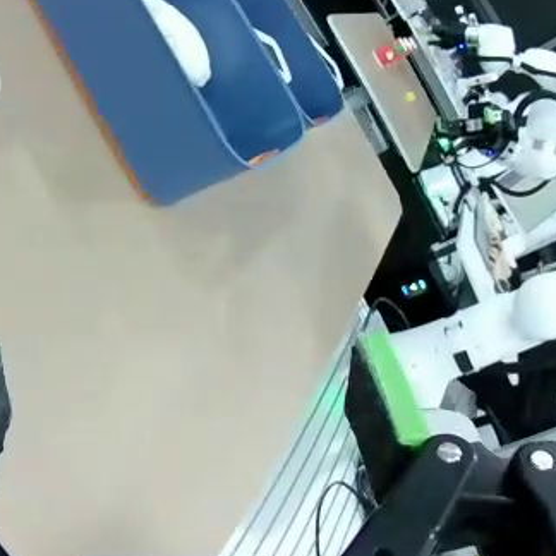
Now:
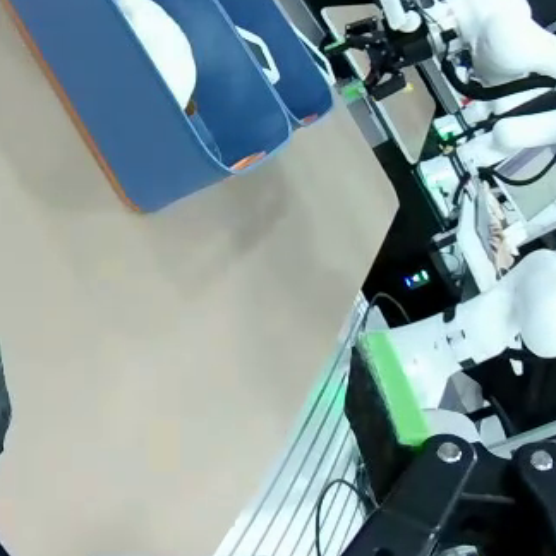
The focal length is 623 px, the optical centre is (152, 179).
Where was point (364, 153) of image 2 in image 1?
[370, 159]
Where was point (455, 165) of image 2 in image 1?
[456, 175]
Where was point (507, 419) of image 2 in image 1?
[501, 428]
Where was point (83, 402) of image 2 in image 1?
[98, 391]
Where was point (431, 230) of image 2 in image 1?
[430, 240]
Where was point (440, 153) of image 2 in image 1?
[441, 162]
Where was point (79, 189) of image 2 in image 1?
[97, 180]
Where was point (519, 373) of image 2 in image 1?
[515, 383]
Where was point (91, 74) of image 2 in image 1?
[112, 66]
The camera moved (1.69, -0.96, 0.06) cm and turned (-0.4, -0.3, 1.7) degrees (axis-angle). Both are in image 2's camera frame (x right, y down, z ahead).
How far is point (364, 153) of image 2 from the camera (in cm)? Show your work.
Same point in image 1: (370, 159)
Lens distortion: too large to triangulate
Depth by eye ≈ 110.6 cm
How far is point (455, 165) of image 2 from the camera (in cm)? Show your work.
Same point in image 1: (456, 175)
Lens distortion: too large to triangulate
Depth by eye ≈ 209.0 cm
